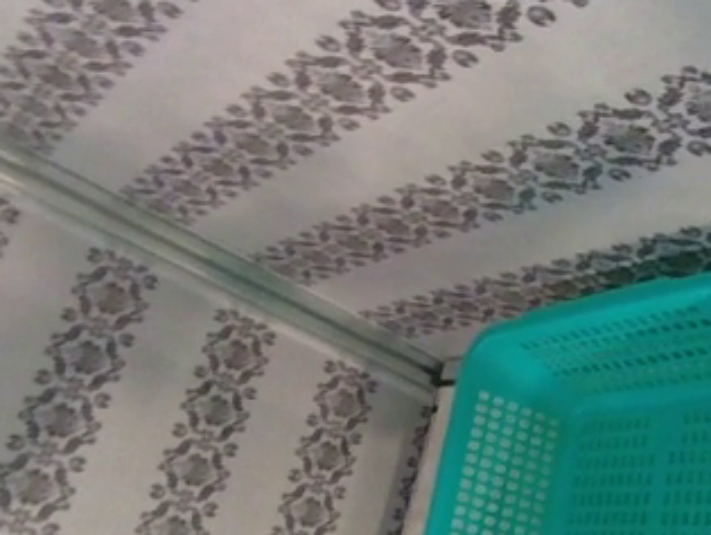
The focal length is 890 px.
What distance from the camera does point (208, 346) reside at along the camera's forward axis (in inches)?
33.99

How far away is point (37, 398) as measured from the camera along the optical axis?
76.7 cm

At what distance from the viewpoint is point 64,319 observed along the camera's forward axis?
2.599 feet

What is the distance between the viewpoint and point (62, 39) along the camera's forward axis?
1.976ft

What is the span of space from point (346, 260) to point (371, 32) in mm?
326

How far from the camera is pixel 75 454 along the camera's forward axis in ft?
2.551

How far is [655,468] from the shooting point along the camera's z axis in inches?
25.39

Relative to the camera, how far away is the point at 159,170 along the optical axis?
29.19 inches

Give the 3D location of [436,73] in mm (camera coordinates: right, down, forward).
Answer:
(48, -113, 524)

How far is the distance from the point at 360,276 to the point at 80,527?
0.333 metres

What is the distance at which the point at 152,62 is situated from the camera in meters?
0.598

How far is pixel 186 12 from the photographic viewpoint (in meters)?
0.539

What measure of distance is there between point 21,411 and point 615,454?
0.494 metres

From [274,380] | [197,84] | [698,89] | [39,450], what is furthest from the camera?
[274,380]

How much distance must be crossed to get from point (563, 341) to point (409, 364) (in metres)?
0.311

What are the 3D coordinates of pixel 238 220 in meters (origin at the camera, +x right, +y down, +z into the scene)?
(-0.102, -0.041, 0.787)

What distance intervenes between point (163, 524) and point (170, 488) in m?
0.033

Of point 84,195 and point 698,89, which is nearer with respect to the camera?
point 698,89

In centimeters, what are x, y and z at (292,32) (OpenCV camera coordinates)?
(-3.7, -13.7, 52.8)

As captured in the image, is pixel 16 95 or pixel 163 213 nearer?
pixel 16 95

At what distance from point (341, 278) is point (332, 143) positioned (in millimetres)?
241

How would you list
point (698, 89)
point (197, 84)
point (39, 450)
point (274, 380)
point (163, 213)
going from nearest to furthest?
point (698, 89) → point (197, 84) → point (39, 450) → point (163, 213) → point (274, 380)

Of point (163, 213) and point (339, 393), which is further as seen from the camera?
point (339, 393)
